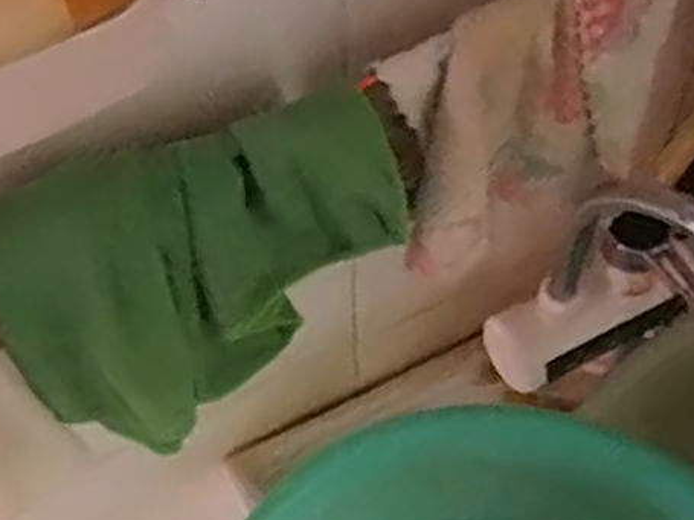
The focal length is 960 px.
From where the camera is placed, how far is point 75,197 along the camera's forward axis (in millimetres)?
383

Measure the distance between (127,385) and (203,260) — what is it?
6.4cm

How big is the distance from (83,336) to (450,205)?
18.0 centimetres

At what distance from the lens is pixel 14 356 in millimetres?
415

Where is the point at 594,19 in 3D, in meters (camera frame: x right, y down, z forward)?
(0.112, -0.109, 0.438)

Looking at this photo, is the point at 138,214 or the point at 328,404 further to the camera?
the point at 328,404

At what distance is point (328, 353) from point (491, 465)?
14.5cm

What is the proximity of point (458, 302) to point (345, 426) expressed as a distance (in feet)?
0.427

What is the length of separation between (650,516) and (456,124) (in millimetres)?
293

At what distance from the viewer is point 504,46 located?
437 millimetres

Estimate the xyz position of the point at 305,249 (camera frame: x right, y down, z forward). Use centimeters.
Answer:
(-1.9, -0.5, 44.1)

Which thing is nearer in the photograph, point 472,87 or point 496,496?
point 472,87

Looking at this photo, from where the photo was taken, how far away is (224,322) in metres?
0.427

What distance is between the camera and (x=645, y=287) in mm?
644

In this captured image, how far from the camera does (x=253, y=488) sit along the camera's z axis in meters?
0.695

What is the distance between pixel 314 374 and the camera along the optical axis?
2.276ft

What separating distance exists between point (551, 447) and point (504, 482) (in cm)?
3.9

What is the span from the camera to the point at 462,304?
0.660 m

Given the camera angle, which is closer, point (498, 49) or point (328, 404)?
point (498, 49)

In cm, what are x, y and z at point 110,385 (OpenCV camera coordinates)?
(-10.3, 5.5, 42.0)

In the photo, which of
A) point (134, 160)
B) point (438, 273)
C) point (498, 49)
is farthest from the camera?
point (438, 273)

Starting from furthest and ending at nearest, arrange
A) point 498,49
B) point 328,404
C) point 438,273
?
point 328,404, point 438,273, point 498,49

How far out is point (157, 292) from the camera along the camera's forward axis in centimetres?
40.4
